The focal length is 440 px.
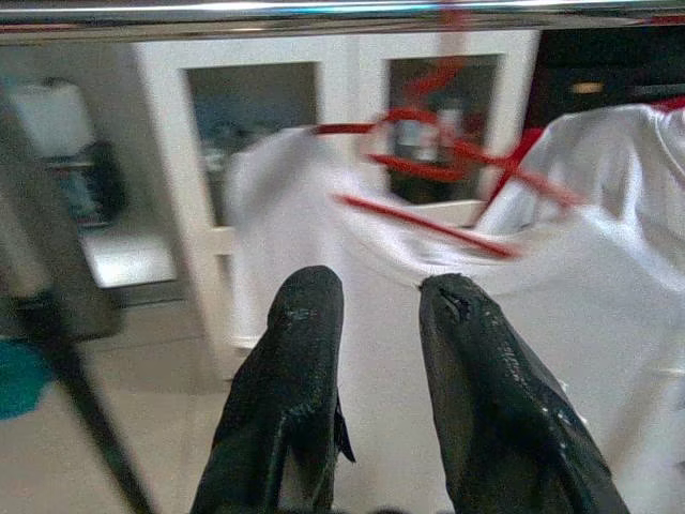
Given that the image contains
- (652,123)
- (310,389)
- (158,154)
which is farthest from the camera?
(158,154)

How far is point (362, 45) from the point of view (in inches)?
29.17

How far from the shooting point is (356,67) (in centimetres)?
76.2

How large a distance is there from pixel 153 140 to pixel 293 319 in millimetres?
776

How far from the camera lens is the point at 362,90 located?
78.6cm

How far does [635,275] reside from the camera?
20.3cm

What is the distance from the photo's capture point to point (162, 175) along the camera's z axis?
788 millimetres

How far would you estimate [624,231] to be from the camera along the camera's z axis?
8.00 inches

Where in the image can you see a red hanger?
(428, 171)

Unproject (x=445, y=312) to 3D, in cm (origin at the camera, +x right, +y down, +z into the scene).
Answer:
(1.8, 1.0, 7.9)

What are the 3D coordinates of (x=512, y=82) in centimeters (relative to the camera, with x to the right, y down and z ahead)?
(32.2, -33.9, 83.3)

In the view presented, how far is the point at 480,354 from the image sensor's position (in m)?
0.07

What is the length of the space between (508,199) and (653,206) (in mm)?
112

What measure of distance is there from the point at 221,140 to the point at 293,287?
2.600ft

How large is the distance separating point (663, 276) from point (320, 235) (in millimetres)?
207

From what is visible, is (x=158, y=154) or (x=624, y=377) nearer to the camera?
(x=624, y=377)

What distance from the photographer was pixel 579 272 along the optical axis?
0.717 ft

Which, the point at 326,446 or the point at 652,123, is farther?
the point at 652,123
